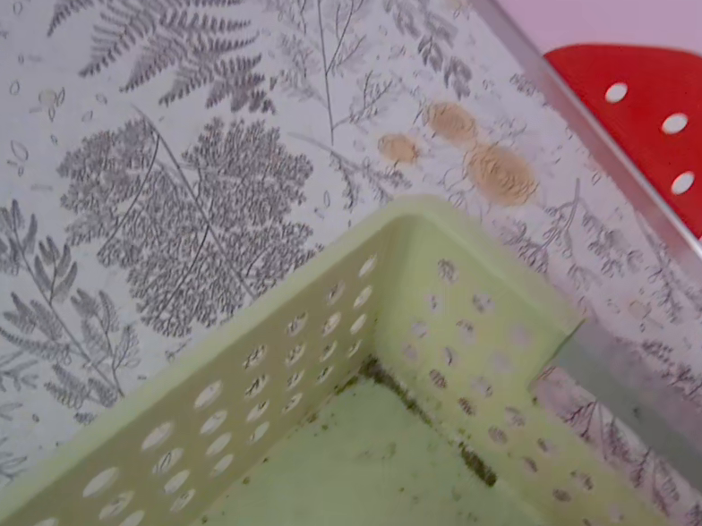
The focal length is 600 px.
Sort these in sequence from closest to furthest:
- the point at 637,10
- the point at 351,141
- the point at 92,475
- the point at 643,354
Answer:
the point at 92,475 → the point at 643,354 → the point at 351,141 → the point at 637,10

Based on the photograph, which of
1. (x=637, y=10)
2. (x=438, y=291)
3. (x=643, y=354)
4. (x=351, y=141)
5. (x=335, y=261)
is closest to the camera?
(x=335, y=261)

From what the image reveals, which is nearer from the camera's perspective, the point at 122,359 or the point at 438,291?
the point at 438,291

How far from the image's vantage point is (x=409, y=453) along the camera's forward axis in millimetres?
223

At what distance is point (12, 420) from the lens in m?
0.22

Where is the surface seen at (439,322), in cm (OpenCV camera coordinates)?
(3.0, 1.9, 20.0)

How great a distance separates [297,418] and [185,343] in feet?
0.18

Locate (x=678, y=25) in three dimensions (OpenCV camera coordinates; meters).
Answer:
(0.180, -0.121, 0.322)

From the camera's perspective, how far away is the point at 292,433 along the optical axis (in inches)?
8.75

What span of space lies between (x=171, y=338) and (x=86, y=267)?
0.04m

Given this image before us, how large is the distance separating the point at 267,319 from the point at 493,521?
0.12m

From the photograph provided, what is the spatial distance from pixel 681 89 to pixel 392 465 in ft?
0.85

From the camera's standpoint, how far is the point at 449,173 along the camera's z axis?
313mm

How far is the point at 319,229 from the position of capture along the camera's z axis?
11.04 inches

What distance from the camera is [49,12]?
33.2 centimetres

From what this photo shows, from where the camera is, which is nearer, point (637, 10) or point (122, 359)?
point (122, 359)

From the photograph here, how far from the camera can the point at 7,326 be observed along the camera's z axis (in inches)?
9.29

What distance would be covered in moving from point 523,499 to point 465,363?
0.193 feet

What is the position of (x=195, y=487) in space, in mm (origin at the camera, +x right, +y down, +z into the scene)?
(-46, 65, 185)

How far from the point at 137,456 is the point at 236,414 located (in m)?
0.03

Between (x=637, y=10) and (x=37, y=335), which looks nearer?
(x=37, y=335)

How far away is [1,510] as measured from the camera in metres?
0.12

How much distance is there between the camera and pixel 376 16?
0.38m
